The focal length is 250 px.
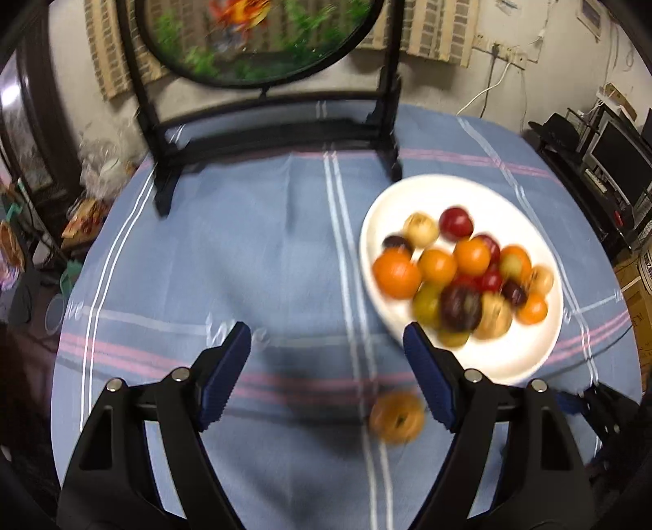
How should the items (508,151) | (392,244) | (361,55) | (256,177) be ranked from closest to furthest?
(392,244)
(256,177)
(508,151)
(361,55)

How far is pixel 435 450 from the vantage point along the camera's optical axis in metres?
0.15

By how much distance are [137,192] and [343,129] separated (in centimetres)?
34.4

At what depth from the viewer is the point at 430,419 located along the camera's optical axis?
168 millimetres

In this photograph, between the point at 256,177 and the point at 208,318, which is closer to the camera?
the point at 208,318

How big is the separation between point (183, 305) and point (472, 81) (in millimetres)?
1223

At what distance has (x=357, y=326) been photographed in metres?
0.21

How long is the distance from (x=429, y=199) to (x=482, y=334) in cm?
17.5

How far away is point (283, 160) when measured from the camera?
13.81 inches

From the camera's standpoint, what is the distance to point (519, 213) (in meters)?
0.26

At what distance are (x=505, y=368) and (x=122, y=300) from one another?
0.41 meters

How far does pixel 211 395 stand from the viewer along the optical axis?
0.07m

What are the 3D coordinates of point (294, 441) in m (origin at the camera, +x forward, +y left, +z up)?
(0.158, 0.025, -0.144)

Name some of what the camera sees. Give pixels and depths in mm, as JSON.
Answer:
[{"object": "blue striped tablecloth", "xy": [244, 265], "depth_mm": 249}, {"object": "brown fruit", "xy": [397, 415], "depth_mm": 151}, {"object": "black stand", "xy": [268, 135], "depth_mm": 321}, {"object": "white plate", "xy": [529, 359], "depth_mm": 167}]

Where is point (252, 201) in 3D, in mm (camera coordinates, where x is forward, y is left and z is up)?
(300, 93, 72)

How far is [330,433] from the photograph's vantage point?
0.16m

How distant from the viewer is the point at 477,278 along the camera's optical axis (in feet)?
0.69

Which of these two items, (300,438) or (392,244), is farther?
(392,244)
